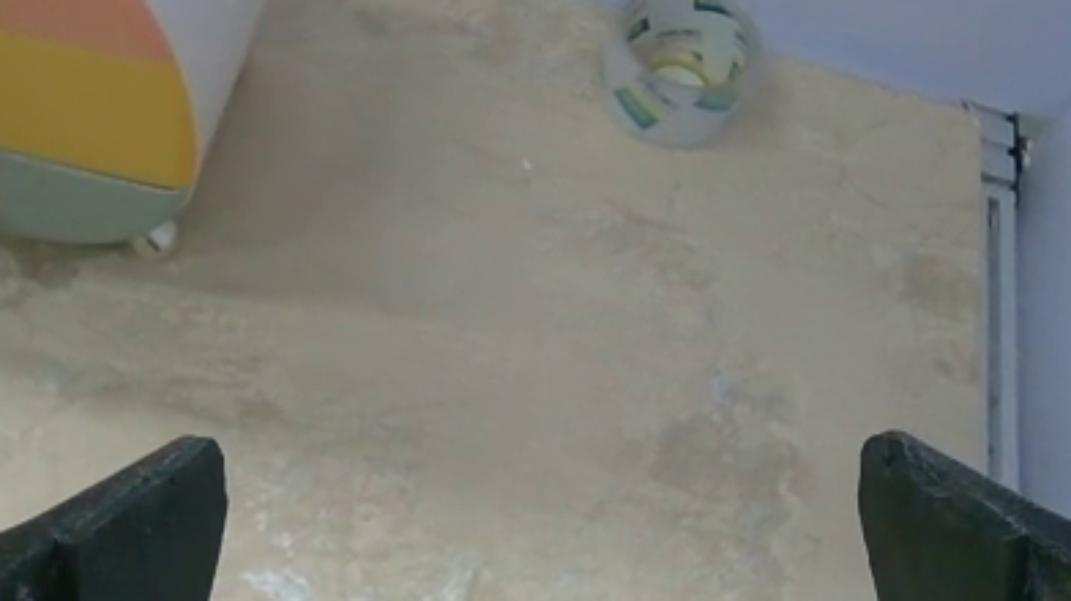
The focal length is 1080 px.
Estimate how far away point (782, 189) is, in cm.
66.1
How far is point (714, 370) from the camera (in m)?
0.594
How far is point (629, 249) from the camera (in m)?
0.620
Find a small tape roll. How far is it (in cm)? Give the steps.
Pixel: (684, 58)
Opposite edges: (605, 62), (763, 62)
Apparent size = 763 - 605 = 158 px
Actual size ~ 9.7 cm
Distance = focal length * actual size / apparent size = 1080 * 9.7 / 158 = 66.3 cm
